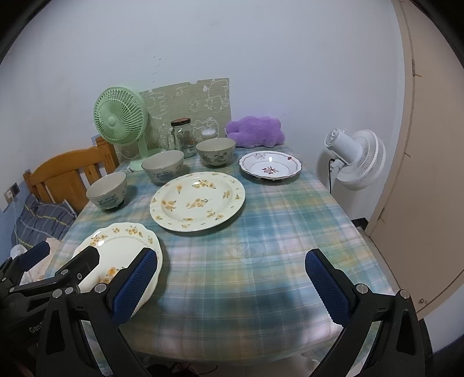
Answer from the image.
Input: A hand sweeping in sideways from the right side of the frame would come level with which one first, the purple plush toy @ <250, 131> or the white fan @ <361, 152>?
Output: The white fan
Input: If a scanner moves across this frame left to right, which of the white fan @ <361, 152> or the purple plush toy @ <250, 131> gets scanned earlier?
Output: The purple plush toy
